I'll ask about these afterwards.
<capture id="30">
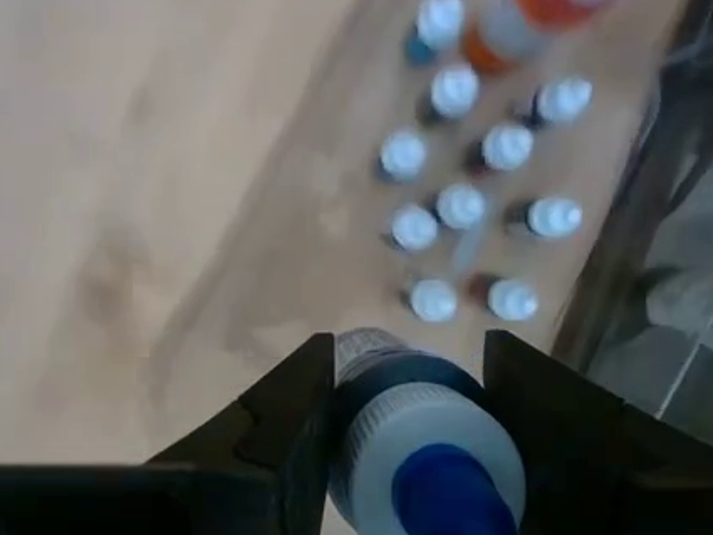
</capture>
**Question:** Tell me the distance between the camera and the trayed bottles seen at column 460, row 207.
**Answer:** 261 mm

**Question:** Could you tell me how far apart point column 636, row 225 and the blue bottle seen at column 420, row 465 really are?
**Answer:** 266 mm

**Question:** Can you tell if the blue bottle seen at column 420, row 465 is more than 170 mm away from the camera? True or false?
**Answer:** false

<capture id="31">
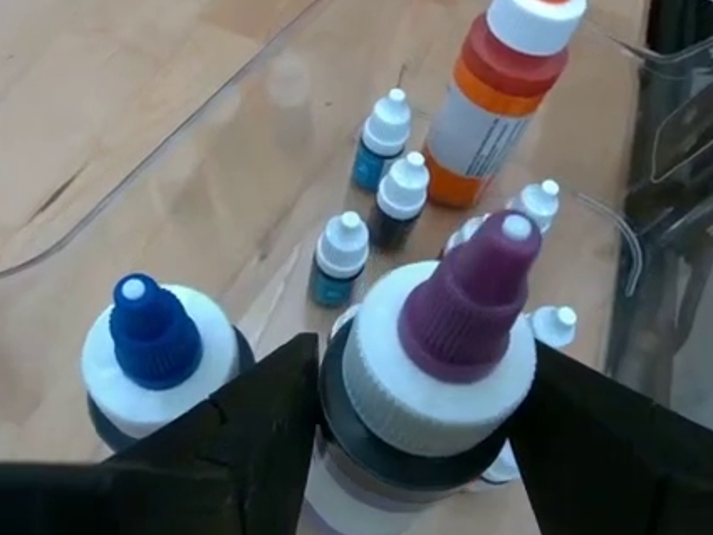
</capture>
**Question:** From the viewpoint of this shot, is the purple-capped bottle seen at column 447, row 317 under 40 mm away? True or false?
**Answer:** false

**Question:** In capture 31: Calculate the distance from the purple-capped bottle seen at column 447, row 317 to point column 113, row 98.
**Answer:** 219 mm

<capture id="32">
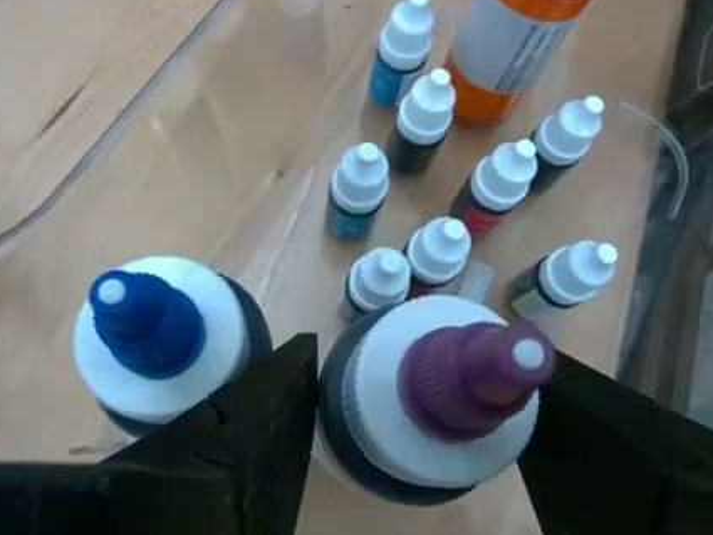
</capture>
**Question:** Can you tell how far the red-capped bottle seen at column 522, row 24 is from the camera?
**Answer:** 172 mm

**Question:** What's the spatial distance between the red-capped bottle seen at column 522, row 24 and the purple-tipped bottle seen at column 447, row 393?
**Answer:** 145 mm

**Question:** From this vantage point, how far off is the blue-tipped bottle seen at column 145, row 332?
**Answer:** 76 mm

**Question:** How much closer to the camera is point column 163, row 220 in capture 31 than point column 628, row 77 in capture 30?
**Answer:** 76 mm

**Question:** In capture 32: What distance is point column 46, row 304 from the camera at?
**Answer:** 177 mm

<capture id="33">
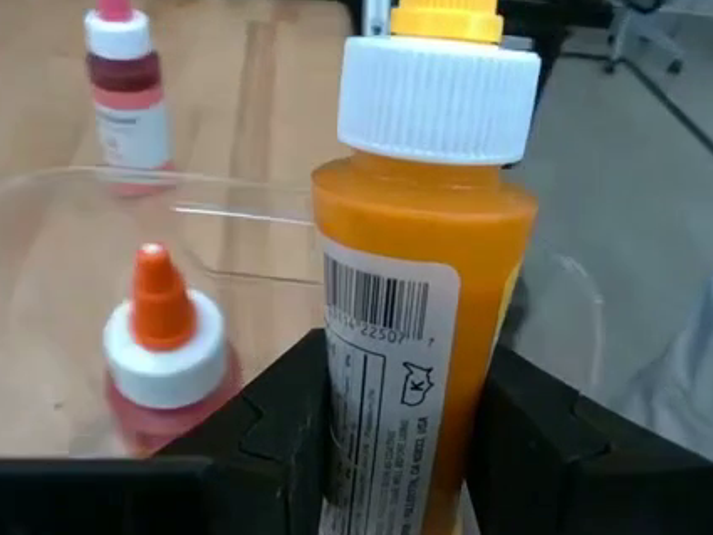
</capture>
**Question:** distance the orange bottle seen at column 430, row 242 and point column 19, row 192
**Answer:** 300 mm

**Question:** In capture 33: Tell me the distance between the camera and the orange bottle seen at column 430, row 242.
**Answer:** 71 mm

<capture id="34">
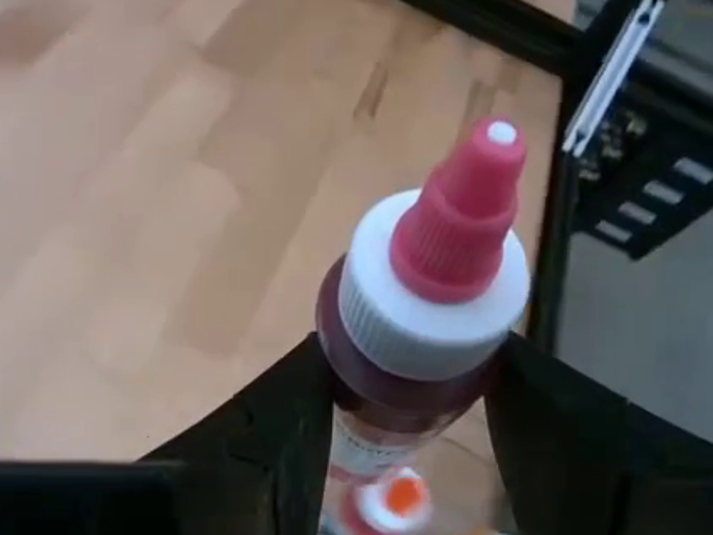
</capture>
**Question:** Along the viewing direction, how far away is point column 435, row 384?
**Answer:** 87 mm

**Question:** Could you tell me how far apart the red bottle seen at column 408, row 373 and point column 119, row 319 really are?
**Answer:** 289 mm

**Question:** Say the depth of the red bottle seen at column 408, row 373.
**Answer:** 85 mm

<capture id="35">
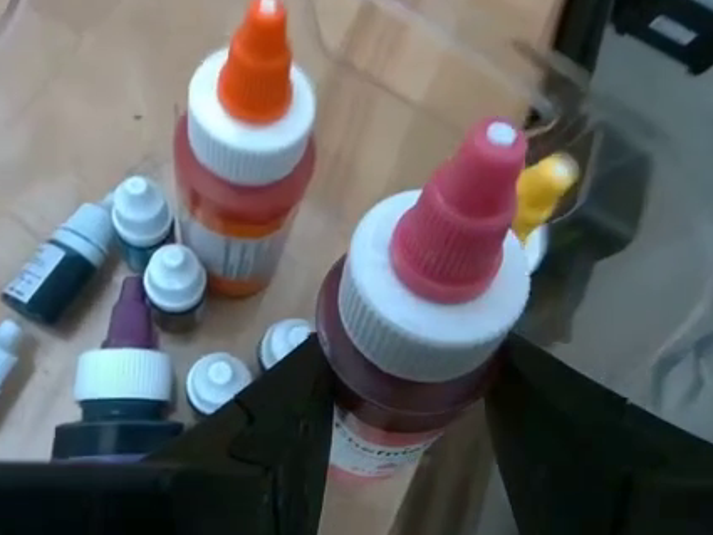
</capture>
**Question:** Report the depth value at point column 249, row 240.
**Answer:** 148 mm

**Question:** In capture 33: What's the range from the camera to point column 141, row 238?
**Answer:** 283 mm

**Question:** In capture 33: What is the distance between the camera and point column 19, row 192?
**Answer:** 295 mm

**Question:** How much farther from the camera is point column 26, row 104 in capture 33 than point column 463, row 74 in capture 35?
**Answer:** 86 mm

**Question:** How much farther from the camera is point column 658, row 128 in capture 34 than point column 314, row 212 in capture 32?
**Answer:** 399 mm

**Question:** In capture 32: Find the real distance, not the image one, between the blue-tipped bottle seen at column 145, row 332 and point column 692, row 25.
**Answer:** 295 mm

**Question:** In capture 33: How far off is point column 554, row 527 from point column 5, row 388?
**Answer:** 222 mm

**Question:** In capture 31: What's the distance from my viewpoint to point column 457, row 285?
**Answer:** 68 mm

